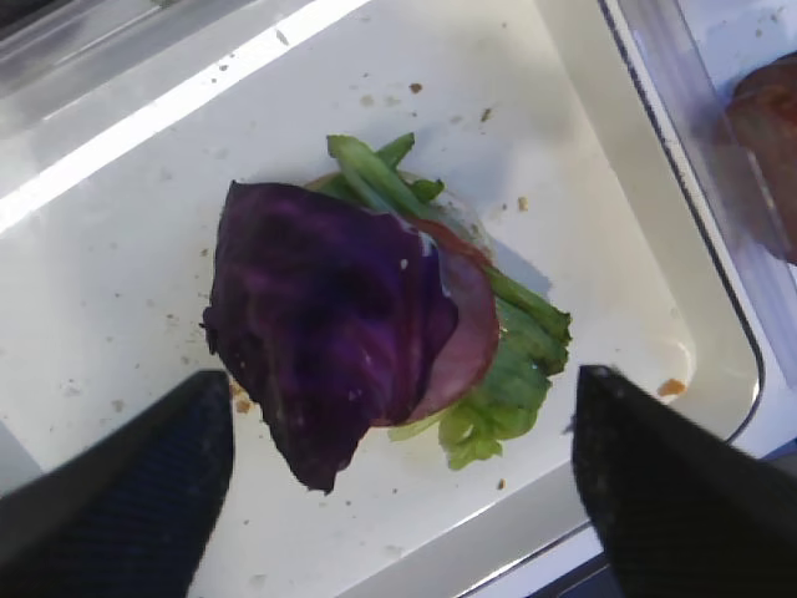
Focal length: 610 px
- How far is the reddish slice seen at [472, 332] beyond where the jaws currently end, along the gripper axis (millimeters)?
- 54mm.
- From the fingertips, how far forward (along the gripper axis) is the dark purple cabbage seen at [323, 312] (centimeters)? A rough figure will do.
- 5cm.
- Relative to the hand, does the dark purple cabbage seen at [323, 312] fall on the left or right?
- Left.
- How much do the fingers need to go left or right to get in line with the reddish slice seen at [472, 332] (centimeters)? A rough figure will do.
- Right 2cm.
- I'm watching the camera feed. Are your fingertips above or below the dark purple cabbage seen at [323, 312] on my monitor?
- Below.
